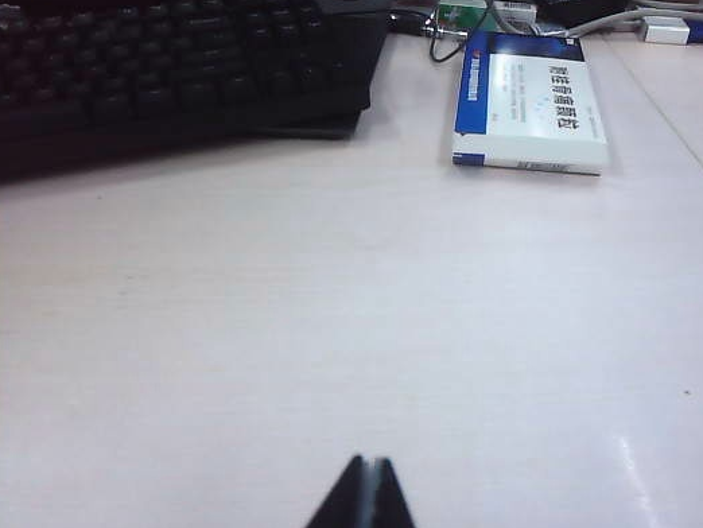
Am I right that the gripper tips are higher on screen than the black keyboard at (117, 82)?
no
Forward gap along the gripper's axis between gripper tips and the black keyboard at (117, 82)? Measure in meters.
0.290
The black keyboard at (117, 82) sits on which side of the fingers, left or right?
left
